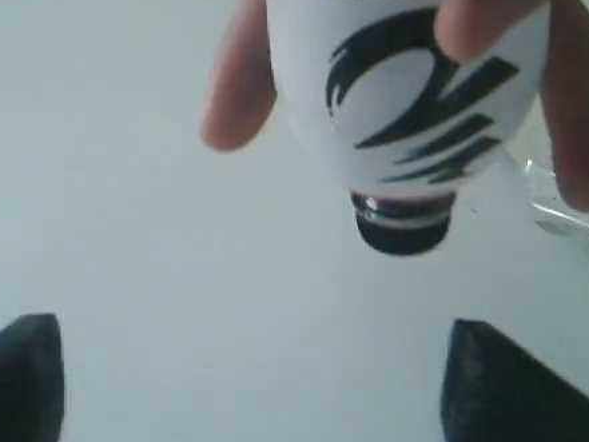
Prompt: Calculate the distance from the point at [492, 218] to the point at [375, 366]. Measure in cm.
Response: 13.5 cm.

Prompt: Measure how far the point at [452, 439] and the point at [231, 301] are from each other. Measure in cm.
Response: 32.8 cm.

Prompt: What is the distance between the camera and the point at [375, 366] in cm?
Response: 43.9 cm.

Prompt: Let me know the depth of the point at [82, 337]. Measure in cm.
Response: 42.0 cm.

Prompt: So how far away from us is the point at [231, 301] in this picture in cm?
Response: 43.9 cm.

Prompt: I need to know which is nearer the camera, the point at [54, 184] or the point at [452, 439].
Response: The point at [452, 439].

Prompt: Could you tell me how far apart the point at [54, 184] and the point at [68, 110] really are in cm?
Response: 5.8 cm.

